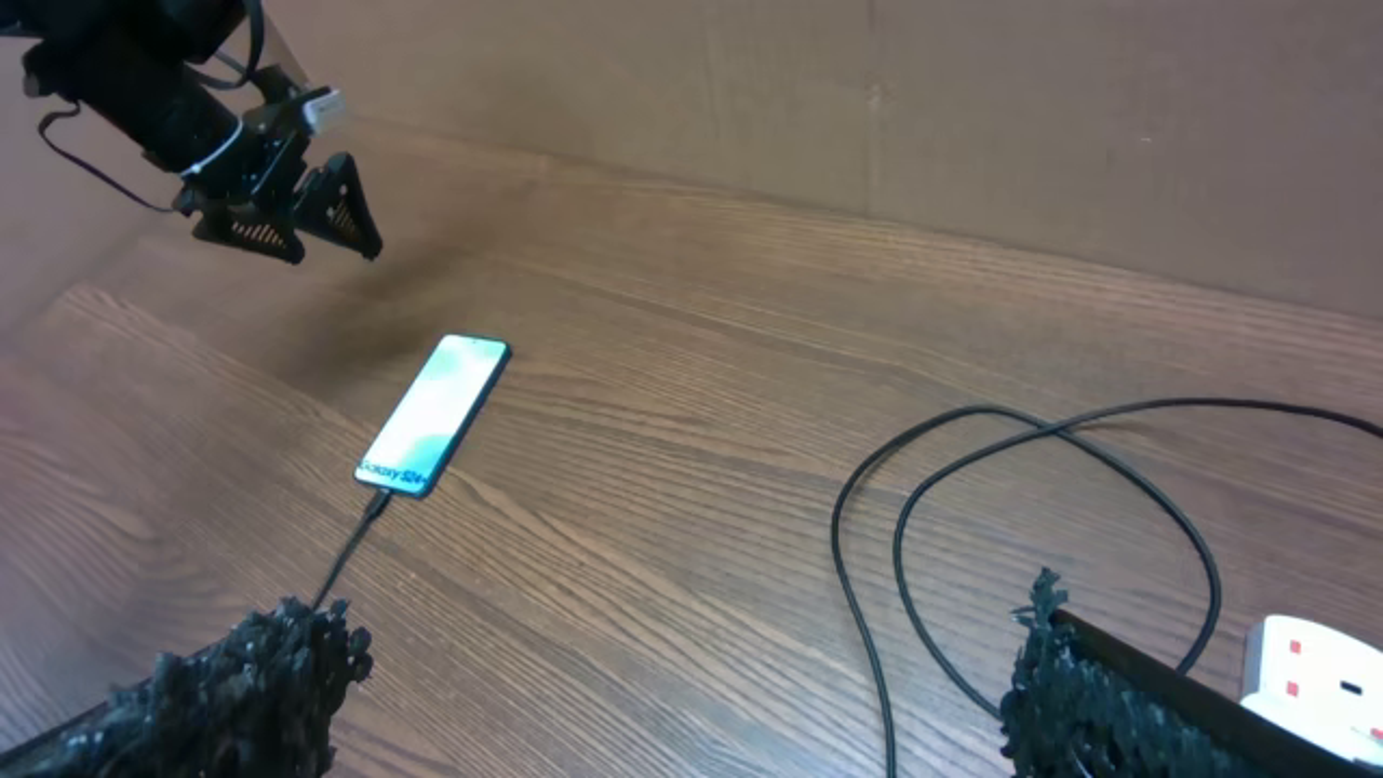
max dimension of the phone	0.155 m
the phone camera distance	0.573 m
